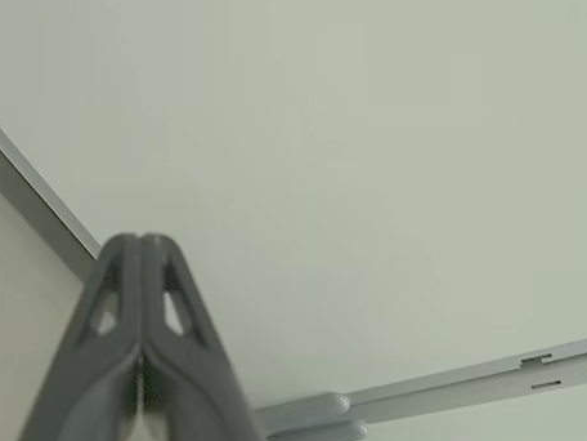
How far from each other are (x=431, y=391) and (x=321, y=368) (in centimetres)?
15.9

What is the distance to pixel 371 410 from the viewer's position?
96.4 centimetres

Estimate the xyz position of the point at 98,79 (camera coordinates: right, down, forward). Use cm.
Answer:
(-19.5, -14.7, 61.4)

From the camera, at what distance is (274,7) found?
0.579 m

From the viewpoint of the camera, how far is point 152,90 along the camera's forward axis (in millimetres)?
626

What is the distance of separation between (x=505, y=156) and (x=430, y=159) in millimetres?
69

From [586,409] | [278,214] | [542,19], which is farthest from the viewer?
[586,409]

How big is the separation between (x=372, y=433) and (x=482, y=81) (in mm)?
578

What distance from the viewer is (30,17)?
0.567m

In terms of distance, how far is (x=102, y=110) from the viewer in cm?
63.6

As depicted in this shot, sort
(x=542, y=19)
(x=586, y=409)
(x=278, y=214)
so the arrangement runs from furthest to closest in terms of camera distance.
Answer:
1. (x=586, y=409)
2. (x=278, y=214)
3. (x=542, y=19)

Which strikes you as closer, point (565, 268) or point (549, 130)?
point (549, 130)

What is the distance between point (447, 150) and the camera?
684 mm

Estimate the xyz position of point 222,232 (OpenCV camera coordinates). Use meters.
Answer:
(-0.082, 0.014, 0.746)

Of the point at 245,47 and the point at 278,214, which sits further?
the point at 278,214

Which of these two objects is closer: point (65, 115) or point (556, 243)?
point (65, 115)

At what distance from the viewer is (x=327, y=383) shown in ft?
3.021

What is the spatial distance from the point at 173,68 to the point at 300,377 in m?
0.496

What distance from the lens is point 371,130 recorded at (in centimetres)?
66.6

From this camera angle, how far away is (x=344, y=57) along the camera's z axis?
2.012 feet

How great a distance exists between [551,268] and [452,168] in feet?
0.613

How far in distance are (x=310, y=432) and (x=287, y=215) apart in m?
0.414

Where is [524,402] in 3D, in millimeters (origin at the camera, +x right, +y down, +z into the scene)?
(303, 246, 943)
